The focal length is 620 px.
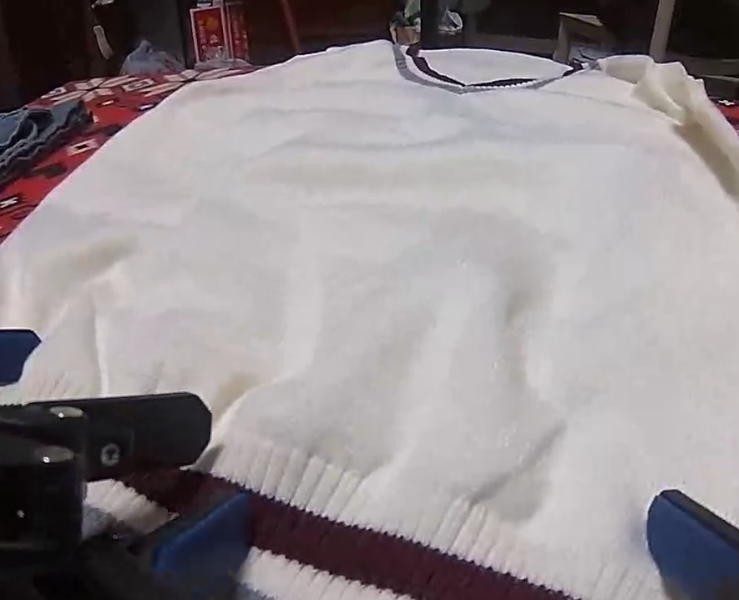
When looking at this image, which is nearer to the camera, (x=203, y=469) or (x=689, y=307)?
(x=203, y=469)

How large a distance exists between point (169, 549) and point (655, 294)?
7.46 inches

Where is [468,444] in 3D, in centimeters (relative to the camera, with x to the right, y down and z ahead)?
(2.7, 3.9, 16.3)

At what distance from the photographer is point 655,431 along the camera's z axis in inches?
6.36

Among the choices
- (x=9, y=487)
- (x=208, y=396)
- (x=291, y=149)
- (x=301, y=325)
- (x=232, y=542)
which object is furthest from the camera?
(x=291, y=149)

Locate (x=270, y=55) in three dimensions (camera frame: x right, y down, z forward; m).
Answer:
(-0.324, -0.768, 1.832)

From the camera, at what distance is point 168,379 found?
0.644 ft

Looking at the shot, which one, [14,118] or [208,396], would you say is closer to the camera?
[208,396]

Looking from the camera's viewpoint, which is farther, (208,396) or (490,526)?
(208,396)

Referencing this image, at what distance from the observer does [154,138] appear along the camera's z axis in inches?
15.16

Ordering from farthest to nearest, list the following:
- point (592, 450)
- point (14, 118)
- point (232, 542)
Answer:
point (14, 118), point (592, 450), point (232, 542)

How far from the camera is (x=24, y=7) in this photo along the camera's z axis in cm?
226.7

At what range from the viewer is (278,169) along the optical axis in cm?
31.5

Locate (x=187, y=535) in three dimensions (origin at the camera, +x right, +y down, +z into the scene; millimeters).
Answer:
(-35, 43, 107)

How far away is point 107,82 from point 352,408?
0.585m

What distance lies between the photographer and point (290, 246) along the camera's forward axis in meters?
0.259

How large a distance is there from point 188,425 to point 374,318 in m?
0.079

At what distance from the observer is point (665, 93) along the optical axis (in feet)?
1.290

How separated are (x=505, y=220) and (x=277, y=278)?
0.332 ft

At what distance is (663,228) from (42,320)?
10.70 inches

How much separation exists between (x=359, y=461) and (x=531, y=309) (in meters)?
0.086

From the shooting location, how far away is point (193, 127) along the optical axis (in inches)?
15.57

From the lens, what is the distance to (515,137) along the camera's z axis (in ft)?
1.135
